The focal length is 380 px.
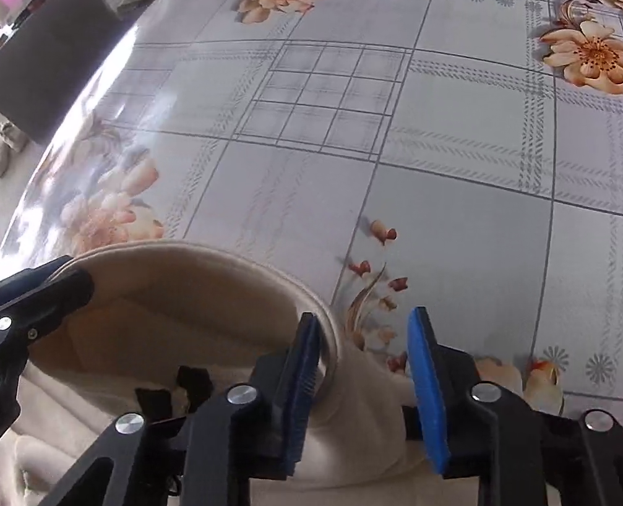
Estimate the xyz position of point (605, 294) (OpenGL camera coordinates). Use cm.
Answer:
(14.5, -2.3, -14.7)

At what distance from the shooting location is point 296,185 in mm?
217

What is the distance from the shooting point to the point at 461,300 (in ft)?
0.56

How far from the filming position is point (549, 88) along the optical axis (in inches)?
7.64

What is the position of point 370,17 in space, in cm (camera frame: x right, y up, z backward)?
(4.2, 18.6, -25.6)

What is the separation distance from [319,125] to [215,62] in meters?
0.13

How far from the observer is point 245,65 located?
26.8cm

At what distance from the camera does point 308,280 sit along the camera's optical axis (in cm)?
19.6

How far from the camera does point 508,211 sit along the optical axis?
0.18 meters

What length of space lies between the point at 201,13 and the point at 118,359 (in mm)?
329

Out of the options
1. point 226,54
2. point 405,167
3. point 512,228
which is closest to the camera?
point 512,228

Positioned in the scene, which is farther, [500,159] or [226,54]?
[226,54]

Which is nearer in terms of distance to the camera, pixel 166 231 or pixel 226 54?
pixel 166 231

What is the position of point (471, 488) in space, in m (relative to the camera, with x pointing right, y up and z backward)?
(0.068, -0.108, -0.137)

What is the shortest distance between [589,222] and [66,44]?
4.880 feet

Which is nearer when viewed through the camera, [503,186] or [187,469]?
[187,469]

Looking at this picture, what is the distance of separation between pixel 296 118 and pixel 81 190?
18.7 cm

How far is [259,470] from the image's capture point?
0.224 ft

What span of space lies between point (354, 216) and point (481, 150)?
82mm

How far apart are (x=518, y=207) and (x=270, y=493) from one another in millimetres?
193

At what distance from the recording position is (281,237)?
0.21 metres

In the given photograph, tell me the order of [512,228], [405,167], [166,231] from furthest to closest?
[166,231] → [405,167] → [512,228]

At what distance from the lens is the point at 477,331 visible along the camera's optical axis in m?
0.16
